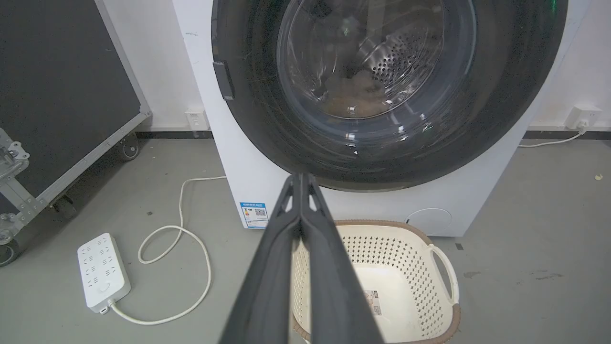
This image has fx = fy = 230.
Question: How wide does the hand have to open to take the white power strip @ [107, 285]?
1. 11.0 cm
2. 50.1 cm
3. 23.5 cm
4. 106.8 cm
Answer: 1

